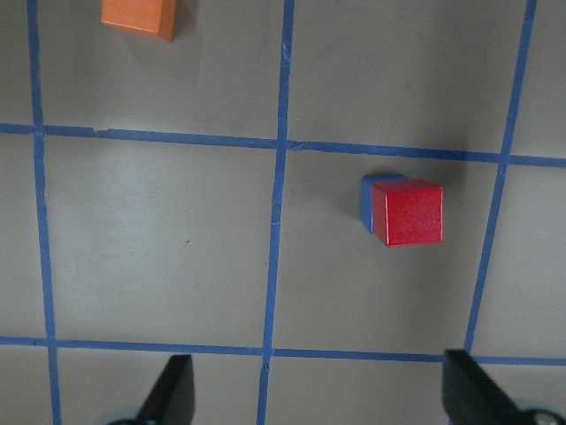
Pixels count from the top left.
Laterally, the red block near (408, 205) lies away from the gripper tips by 9 centimetres to the right.
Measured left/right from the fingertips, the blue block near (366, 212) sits 7 centimetres to the right.
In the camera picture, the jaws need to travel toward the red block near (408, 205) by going up.
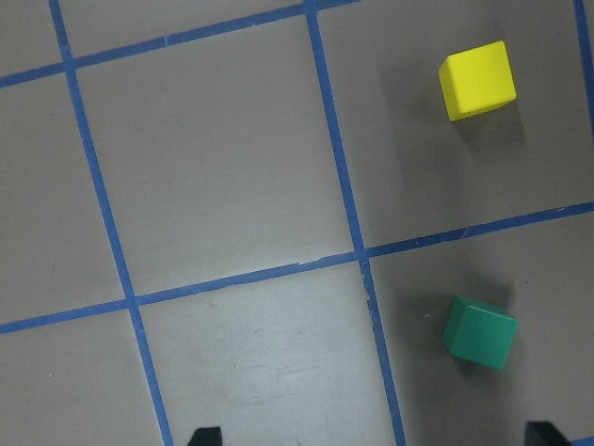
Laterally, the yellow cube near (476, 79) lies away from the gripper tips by 11 centimetres to the right.
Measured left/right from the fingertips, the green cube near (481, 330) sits 12 centimetres to the right.
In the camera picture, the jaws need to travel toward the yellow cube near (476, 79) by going up.
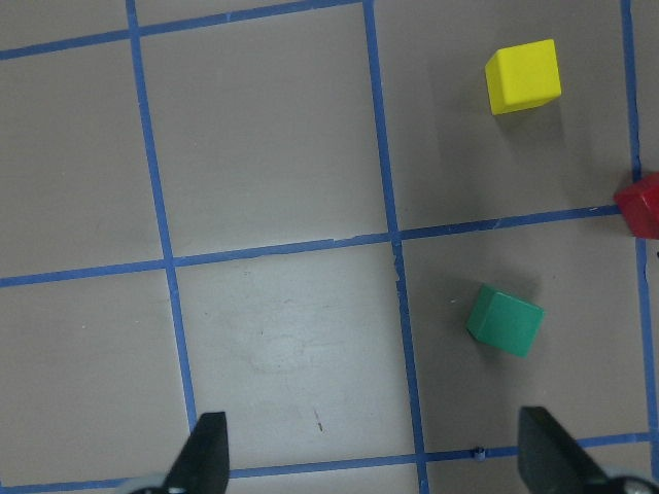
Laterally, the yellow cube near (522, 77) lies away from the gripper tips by 16 centimetres to the right.
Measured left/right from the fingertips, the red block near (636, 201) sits 27 centimetres to the right.
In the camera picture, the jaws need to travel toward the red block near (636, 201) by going up.
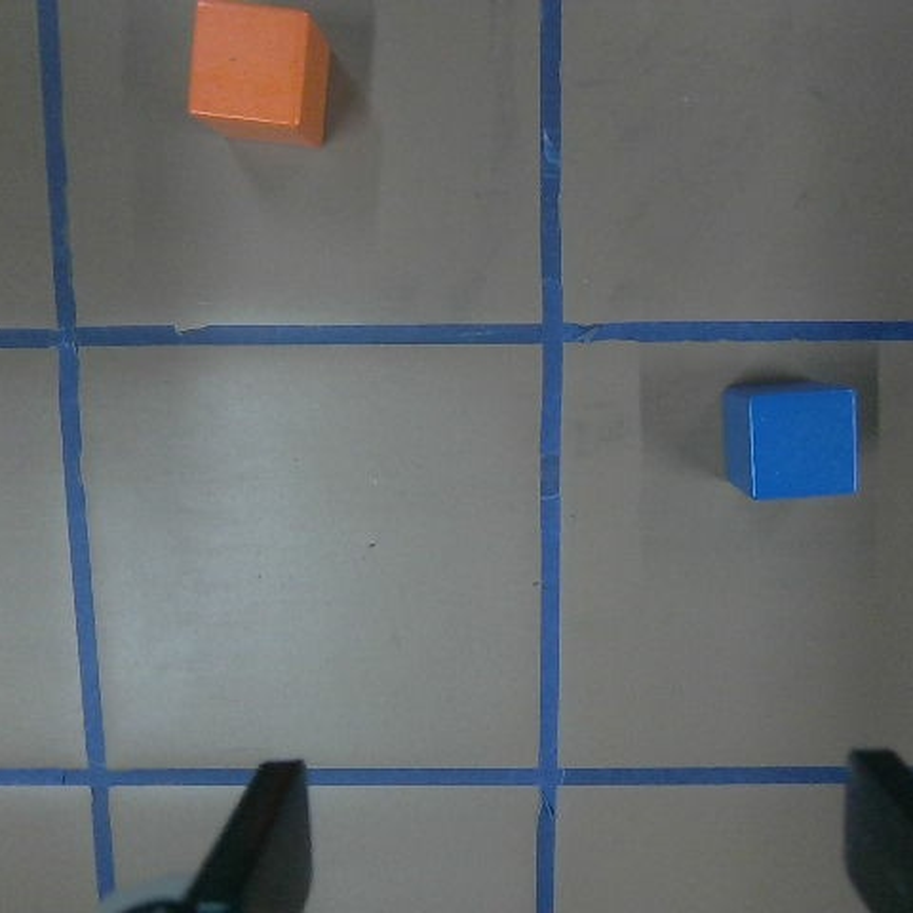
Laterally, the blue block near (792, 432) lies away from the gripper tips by 12 centimetres to the right.
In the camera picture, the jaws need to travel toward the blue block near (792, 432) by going up.
